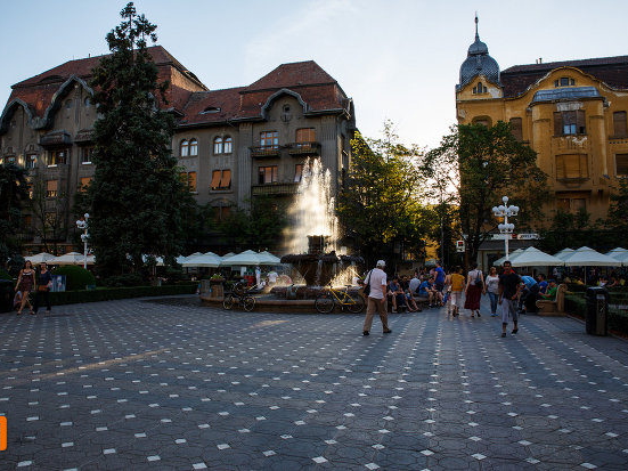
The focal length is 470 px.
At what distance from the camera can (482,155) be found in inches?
1399

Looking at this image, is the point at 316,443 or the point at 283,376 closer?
the point at 316,443

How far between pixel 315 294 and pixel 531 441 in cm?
1497

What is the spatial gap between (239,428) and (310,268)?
16.1 m

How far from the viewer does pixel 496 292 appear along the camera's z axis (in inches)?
684

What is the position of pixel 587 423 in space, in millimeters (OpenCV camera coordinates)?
(3022, 2077, 5187)

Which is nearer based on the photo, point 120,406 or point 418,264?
point 120,406

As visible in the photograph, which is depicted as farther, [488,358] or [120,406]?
[488,358]

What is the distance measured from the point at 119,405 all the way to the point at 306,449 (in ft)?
8.99

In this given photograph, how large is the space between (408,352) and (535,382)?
279cm

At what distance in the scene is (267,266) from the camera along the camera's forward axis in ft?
135

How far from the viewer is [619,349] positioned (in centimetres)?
986

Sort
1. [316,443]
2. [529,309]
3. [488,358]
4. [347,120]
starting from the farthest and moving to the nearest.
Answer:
[347,120] → [529,309] → [488,358] → [316,443]

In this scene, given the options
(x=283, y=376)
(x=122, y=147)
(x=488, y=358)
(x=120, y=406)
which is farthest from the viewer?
(x=122, y=147)

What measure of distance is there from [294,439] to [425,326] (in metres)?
9.85

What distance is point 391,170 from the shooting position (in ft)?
124

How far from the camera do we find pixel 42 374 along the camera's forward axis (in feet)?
24.5

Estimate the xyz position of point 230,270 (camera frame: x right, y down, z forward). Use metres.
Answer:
(-7.65, 3.25, 43.19)

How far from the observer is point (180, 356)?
9164mm

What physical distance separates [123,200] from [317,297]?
16.2m

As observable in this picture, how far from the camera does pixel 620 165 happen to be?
139 feet

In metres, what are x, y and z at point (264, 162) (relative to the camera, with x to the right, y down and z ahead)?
(-4.51, -6.71, 43.22)

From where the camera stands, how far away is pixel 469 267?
37.5 m
